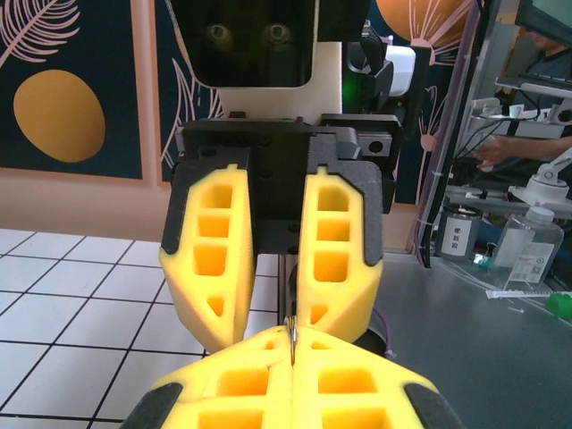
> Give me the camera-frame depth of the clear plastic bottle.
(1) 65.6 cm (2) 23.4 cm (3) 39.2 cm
1
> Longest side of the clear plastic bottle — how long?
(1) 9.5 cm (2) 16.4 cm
2
